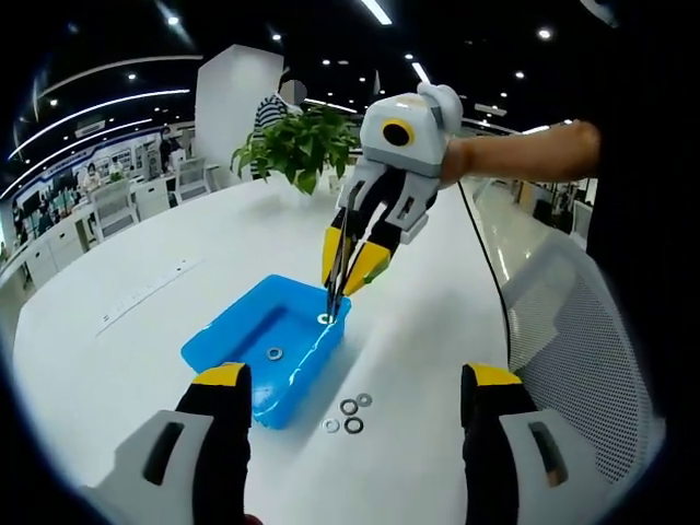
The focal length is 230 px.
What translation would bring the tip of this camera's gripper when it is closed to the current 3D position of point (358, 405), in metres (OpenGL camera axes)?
(0.000, -0.083, -0.084)

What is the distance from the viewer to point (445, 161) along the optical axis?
21.4cm

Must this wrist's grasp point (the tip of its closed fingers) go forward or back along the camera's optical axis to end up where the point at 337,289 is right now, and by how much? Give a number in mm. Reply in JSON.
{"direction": "forward", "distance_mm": 75}

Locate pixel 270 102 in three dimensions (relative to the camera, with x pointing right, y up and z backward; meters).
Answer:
(-0.566, 1.086, -1.205)

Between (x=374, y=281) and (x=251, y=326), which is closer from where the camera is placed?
(x=251, y=326)

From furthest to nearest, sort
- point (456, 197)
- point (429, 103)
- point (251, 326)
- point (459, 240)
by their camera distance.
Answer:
point (456, 197), point (459, 240), point (251, 326), point (429, 103)

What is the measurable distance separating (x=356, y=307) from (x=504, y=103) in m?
5.829

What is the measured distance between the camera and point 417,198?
19.2cm

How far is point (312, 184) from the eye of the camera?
631 mm

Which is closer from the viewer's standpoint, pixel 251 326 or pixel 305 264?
pixel 251 326

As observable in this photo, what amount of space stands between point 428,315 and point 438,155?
0.229 meters

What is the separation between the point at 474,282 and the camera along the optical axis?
40.0 centimetres

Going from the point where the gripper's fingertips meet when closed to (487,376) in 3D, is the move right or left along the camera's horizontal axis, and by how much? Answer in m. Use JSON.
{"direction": "right", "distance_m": 0.057}

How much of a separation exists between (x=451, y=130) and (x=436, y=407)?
0.264 meters

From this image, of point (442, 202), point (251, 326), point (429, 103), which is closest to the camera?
point (429, 103)

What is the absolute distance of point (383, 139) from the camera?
0.573 ft

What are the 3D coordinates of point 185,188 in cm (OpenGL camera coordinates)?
(-189.9, 83.8, -198.1)

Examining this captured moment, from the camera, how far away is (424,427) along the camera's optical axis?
0.176 meters

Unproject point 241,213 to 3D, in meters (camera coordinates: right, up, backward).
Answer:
(-0.368, 0.160, -0.673)

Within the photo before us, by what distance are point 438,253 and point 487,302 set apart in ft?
0.585

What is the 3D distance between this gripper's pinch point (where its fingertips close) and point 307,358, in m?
0.090

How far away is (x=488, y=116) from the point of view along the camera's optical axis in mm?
4254

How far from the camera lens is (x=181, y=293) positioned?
1.041 feet

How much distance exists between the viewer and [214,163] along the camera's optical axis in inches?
98.13

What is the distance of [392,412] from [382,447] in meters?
0.040

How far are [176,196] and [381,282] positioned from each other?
259.8cm

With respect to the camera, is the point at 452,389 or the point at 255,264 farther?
the point at 255,264
